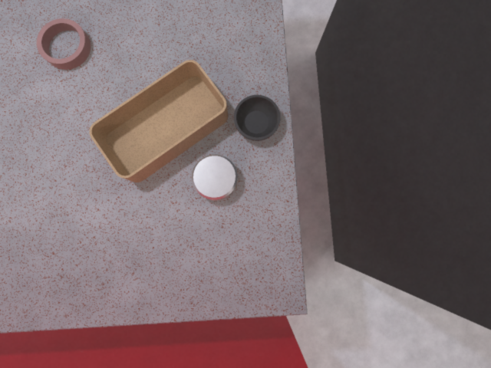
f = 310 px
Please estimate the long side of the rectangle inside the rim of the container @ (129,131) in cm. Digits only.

22.7

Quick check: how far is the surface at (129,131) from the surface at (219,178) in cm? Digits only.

20.8

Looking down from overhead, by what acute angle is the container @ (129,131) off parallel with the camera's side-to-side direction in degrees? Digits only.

36

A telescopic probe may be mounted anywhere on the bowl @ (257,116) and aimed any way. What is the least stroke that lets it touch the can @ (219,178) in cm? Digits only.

5.2

